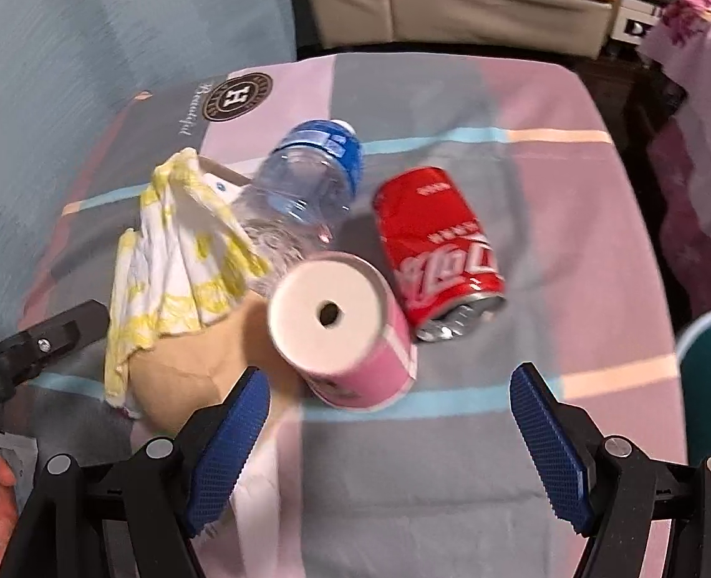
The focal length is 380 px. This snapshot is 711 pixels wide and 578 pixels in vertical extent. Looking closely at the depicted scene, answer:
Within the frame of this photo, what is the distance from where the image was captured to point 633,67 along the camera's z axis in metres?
1.00

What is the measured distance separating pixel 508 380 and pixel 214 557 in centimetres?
21.9

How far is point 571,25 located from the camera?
2.509ft

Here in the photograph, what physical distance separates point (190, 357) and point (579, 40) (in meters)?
1.22

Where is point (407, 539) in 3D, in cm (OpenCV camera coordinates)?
(2.6, 14.2, 18.3)

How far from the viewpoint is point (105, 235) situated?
1.045 feet

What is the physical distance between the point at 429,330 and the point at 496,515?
0.383 feet

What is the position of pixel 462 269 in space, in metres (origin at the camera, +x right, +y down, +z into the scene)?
(0.055, -0.010, 0.191)

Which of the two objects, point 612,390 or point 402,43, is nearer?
point 612,390

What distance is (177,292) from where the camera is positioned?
0.582 ft

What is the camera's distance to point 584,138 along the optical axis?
0.908ft

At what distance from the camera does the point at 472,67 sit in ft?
1.10

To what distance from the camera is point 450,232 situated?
0.671ft

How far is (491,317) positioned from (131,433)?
265 millimetres

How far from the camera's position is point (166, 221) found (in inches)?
8.22

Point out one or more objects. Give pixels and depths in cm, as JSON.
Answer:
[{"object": "red can", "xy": [438, 245], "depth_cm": 20.3}, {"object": "pink cup", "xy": [344, 329], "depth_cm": 15.7}, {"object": "desk", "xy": [428, 525], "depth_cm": 18.5}]

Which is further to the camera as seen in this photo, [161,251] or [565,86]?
[565,86]

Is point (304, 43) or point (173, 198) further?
point (304, 43)
